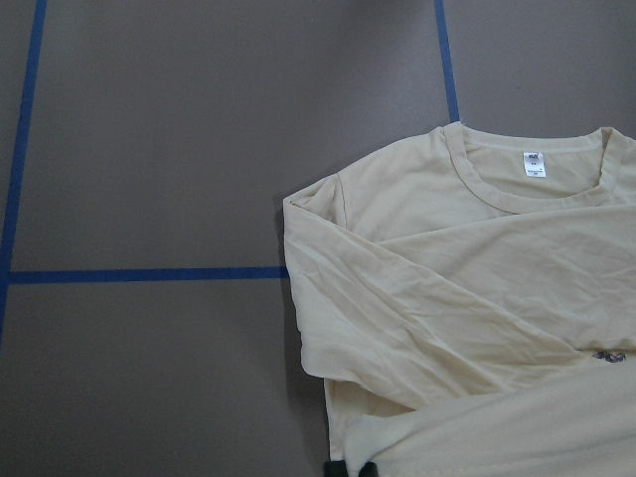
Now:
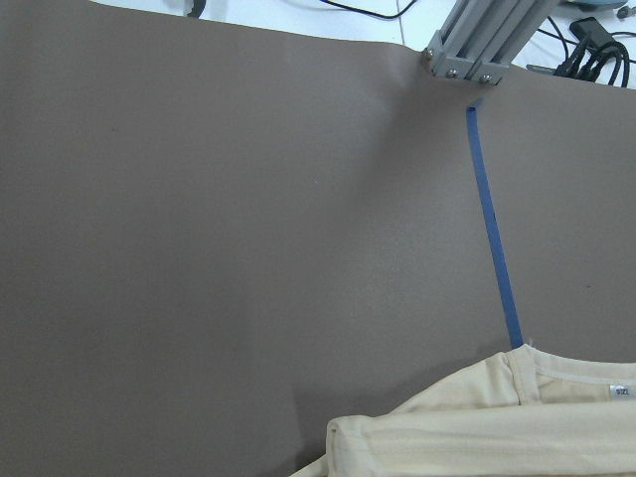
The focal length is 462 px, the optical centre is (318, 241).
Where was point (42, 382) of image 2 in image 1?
[144, 142]
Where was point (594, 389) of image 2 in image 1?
[511, 154]
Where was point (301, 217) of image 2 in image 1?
[300, 43]
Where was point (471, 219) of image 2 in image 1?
[428, 41]
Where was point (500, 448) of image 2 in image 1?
[433, 185]
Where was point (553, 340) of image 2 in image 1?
[483, 123]
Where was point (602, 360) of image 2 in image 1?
[521, 136]
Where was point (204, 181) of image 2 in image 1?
[231, 21]
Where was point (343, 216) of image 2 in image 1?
[330, 41]
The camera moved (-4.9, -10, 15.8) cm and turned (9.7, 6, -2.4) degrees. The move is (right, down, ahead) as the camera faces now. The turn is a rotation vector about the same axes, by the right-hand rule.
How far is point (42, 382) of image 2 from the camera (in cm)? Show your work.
In image 1: (144, 142)
Lens distortion: small
Without the rotation = (144, 142) rotated by (-9.7, -6, 2.4) degrees = (94, 211)
Disparity in y = 211 − 382 = -171 px
Pixels from centre = 211 − 241 = -30 px
Depth = (focal length × move down − pixels from centre × move ahead) ÷ disparity = (462 × (-10) − (-30) × 15.8) ÷ (-171) = (-4620 − (-474)) ÷ (-171) = -4146 ÷ (-171) = 24.2 cm
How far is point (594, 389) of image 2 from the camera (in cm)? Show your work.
In image 1: (511, 154)
Lens distortion: small
Without the rotation = (511, 154) rotated by (-9.7, -6, 2.4) degrees = (455, 242)
Disparity in y = 242 − 389 = -147 px
Pixels from centre = 242 − 241 = 1 px
Depth = (focal length × move down − pixels from centre × move ahead) ÷ disparity = (462 × (-10) − 1 × 15.8) ÷ (-147) = (-4620 − 15.8) ÷ (-147) = -4635.8 ÷ (-147) = 31.5 cm
